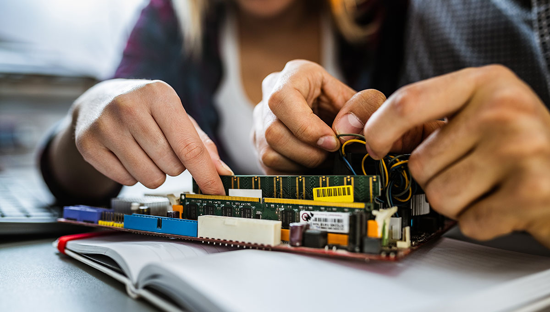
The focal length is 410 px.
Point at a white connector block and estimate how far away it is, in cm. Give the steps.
Location: (239, 230)
Edge pixels: (199, 225), (279, 233)
Apparent span = sqrt((279 - 199)^2 + (233 - 225)^2) = 80 px
True span: about 5.5 cm
Distance = focal length * true span / apparent span = 410 * 5.5 / 80 = 28.2 cm
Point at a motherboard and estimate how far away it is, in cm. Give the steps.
Location: (290, 212)
Edge pixels: (59, 220), (450, 220)
Apparent span = 450 - 59 = 391 px
True span: about 27.3 cm
Distance = focal length * true span / apparent span = 410 * 27.3 / 391 = 28.6 cm
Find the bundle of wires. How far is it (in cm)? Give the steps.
Location: (387, 174)
Edge pixels: (338, 134), (410, 197)
Apparent span = sqrt((410 - 338)^2 + (197 - 134)^2) = 96 px
True span: about 6.8 cm
Distance = focal length * true span / apparent span = 410 * 6.8 / 96 = 29.0 cm
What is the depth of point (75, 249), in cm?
31.6
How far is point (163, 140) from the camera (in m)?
0.33
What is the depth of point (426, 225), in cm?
30.9
